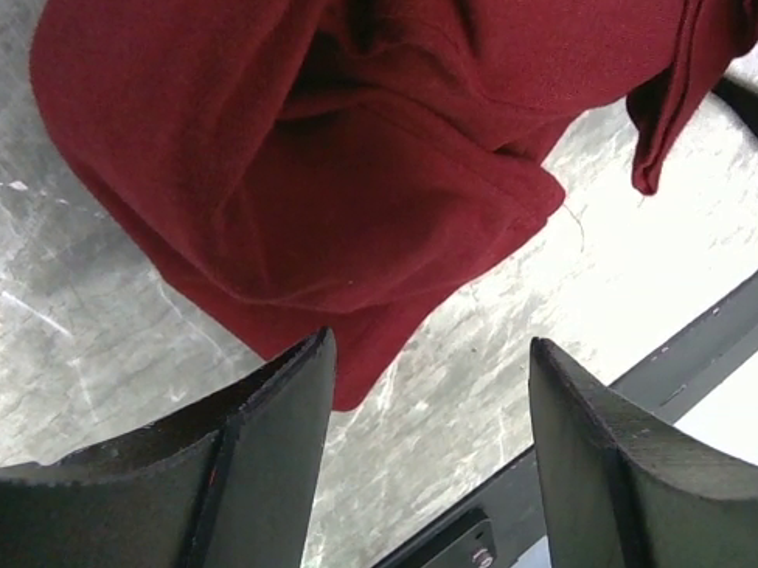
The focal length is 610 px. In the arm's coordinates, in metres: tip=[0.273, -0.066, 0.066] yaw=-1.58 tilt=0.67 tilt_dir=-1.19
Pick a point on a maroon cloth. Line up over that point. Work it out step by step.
Maroon cloth: at (312, 95)
Where the gripper would land: (379, 297)
Error right in the image ≈ -0.004 m
Error up in the image ≈ 0.052 m
Image right, in the arm's axes = (cos(yaw), sin(yaw)) = (cos(-1.58), sin(-1.58)) = (-0.009, -1.000)
Image up, in the arm's axes = (-sin(yaw), cos(yaw)) = (1.000, -0.009)
Move = error right × image right + error up × image up = -0.004 × (-0.009, -1.000) + 0.052 × (1.000, -0.009) = (0.052, 0.004) m
Target = tip + move = (0.273, -0.066) + (0.052, 0.004) = (0.325, -0.062) m
Length of the move = √(0.052² + 0.004²) = 0.052 m
Lined up before moving (within 0.02 m)? 0.052 ≥ 0.02, so no
